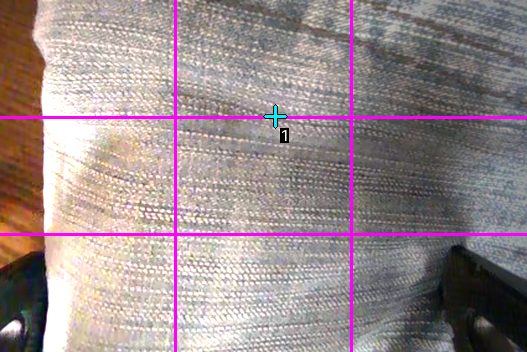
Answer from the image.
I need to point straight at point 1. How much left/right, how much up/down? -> right by 0.5 centimeters, up by 4.5 centimeters
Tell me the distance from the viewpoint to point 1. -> 6.7 centimeters
